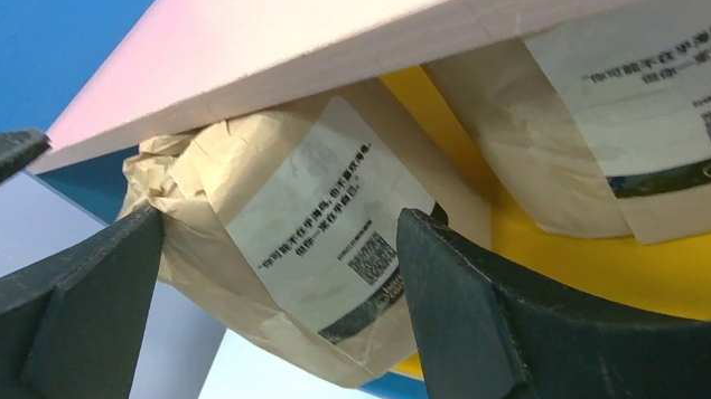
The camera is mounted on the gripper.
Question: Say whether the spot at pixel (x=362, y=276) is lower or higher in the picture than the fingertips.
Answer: The spot at pixel (x=362, y=276) is lower in the picture.

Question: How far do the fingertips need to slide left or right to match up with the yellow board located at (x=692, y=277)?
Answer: Roughly 0.125 metres to the right for the yellow board located at (x=692, y=277).

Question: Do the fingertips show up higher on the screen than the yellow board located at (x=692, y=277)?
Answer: Yes.

